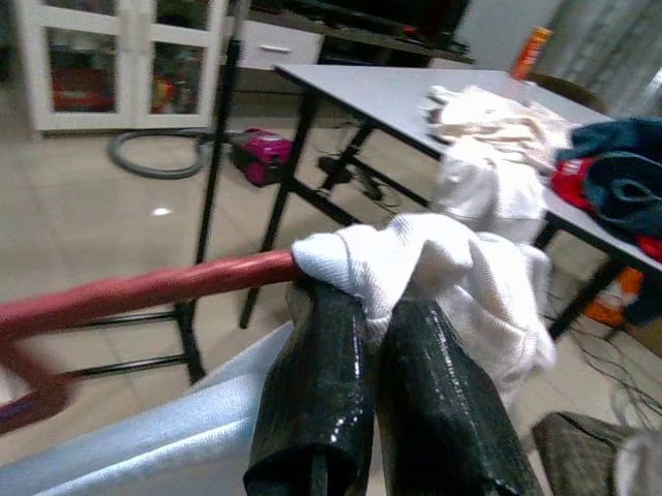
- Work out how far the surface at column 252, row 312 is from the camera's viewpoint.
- 1.081m
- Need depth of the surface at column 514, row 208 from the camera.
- 0.583m
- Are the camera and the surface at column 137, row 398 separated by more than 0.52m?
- yes
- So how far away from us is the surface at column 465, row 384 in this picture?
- 0.062m
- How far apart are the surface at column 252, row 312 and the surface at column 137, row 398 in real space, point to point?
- 0.323m
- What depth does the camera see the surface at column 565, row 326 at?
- 0.657m
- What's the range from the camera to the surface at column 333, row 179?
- 0.852m
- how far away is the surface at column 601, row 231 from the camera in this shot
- 0.578m
